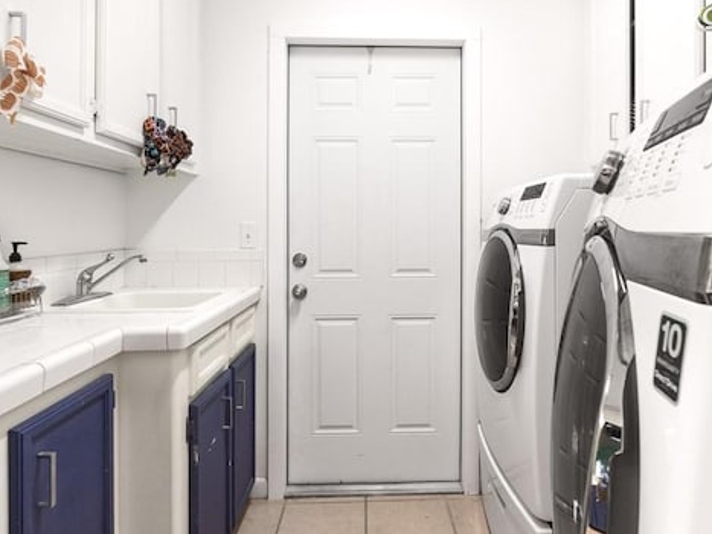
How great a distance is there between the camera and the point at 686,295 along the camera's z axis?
1.78ft

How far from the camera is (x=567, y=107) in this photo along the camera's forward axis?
247 cm

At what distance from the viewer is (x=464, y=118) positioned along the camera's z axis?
248cm

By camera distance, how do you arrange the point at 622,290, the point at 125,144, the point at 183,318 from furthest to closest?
the point at 125,144
the point at 183,318
the point at 622,290

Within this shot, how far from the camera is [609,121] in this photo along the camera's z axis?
87.7 inches

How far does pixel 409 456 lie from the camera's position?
2563 mm

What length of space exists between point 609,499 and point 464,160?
1962 millimetres

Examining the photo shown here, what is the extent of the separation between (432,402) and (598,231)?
6.05ft

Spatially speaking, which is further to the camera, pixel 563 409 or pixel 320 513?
pixel 320 513

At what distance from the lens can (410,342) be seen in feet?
8.37

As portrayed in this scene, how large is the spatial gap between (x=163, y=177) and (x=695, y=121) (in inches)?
87.0

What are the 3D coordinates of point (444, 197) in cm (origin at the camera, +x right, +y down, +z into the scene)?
(41, -32, 252)

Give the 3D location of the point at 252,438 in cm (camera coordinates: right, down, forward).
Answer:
(-44, 72, 237)

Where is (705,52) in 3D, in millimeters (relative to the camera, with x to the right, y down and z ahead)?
(1052, -645, 1605)

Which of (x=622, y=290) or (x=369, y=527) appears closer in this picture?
(x=622, y=290)

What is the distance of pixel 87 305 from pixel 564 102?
7.01 feet

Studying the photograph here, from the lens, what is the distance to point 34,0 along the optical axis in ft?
4.25

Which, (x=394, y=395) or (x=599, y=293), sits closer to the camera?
(x=599, y=293)

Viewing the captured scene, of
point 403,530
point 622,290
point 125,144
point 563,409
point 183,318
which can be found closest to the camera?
point 622,290

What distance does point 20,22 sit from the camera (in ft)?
3.99

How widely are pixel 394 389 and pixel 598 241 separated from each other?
1851 mm

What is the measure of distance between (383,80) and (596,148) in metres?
1.00

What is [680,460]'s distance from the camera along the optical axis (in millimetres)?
534
